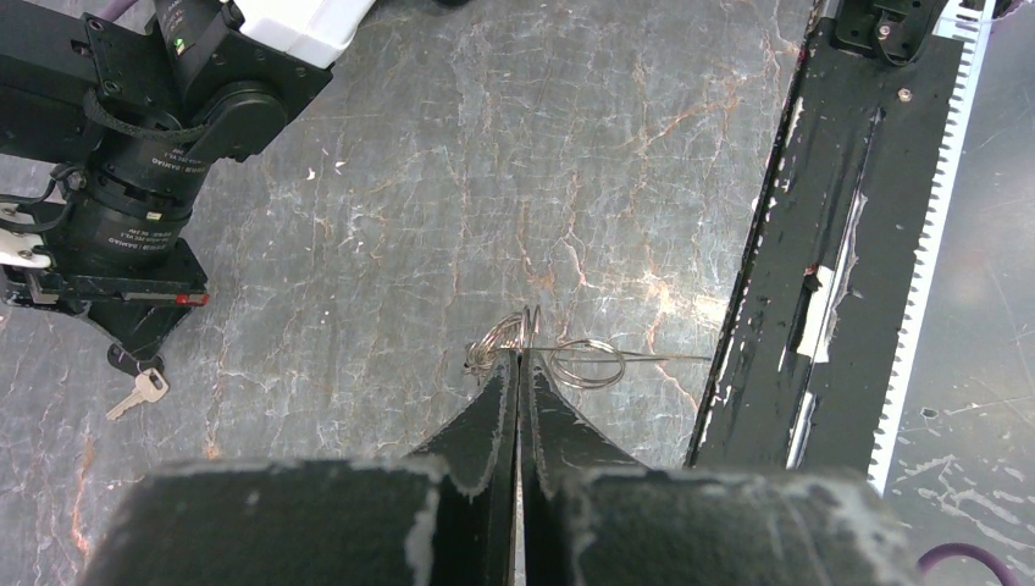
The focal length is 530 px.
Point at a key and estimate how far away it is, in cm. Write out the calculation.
Location: (149, 391)
Edges: (118, 418), (161, 374)
Size in the image = √((161 - 118)² + (418 - 374)²) = 62 px
True size ≈ 4.6 cm
Distance = focal length × true size / size in the image = 530 × 4.6 / 62 = 39.3 cm
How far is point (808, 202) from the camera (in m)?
0.407
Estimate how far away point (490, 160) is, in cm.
42.9
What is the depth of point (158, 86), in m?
0.262
